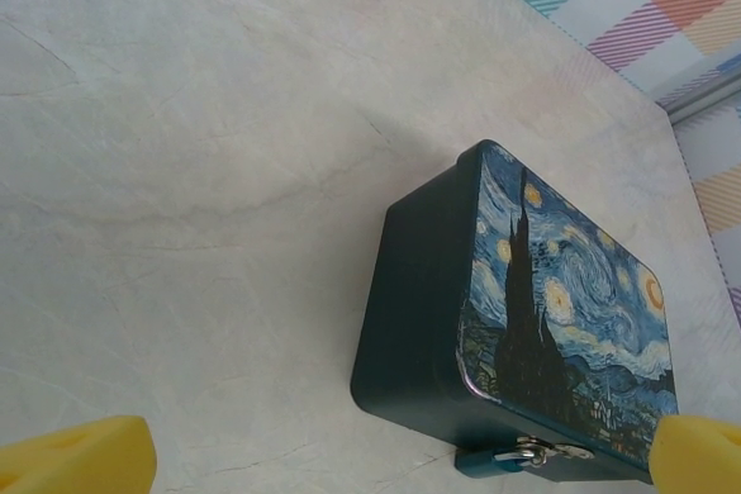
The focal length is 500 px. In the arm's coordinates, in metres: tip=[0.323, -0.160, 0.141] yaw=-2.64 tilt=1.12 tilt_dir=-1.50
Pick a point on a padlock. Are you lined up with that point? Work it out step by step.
Padlock: at (522, 456)
Where the gripper would land if it went straight down: (174, 484)
Gap right in the image ≈ 0.145 m
Gap up in the image ≈ 0.015 m
Image right, in the arm's axes = (cos(yaw), sin(yaw)) = (cos(-2.64), sin(-2.64)) = (-0.877, -0.481)
Image up, in the arm's axes = (-sin(yaw), cos(yaw)) = (0.481, -0.877)
Move = gap right · image right + gap up · image up = 0.145 · (-0.877, -0.481) + 0.015 · (0.481, -0.877) = (-0.120, -0.083) m
Target = tip + move = (0.323, -0.160) + (-0.120, -0.083) = (0.203, -0.243) m
Distance to move = √((-0.120)² + (-0.083)²) = 0.146 m
Lined up (within 0.02 m)? 0.146 ≥ 0.02, so no
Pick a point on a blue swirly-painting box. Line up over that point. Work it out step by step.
Blue swirly-painting box: at (557, 298)
Where the gripper would land if it went straight down: (174, 484)
Gap right in the image ≈ 0.133 m
Gap up in the image ≈ 0.081 m
Image right, in the arm's axes = (cos(yaw), sin(yaw)) = (cos(-2.64), sin(-2.64)) = (-0.877, -0.481)
Image up, in the arm's axes = (-sin(yaw), cos(yaw)) = (0.481, -0.877)
Move = gap right · image right + gap up · image up = 0.133 · (-0.877, -0.481) + 0.081 · (0.481, -0.877) = (-0.078, -0.135) m
Target = tip + move = (0.323, -0.160) + (-0.078, -0.135) = (0.245, -0.295) m
Distance to move = √((-0.078)² + (-0.135)²) = 0.156 m
Already lined up (within 0.02 m)? 0.156 ≥ 0.02, so no
